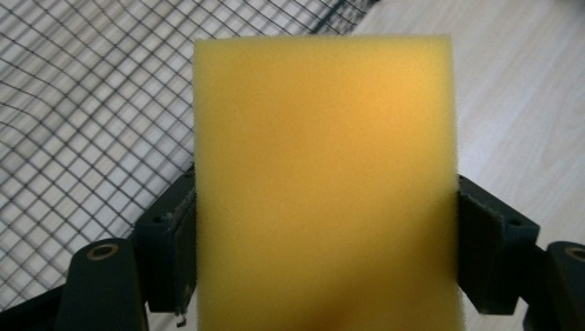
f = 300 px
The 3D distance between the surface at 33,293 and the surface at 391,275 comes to 24.4 cm.
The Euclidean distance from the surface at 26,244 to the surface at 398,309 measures 24.9 cm.
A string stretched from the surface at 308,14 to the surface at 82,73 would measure 17.9 cm.
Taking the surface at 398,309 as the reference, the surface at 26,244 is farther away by 13.0 cm.
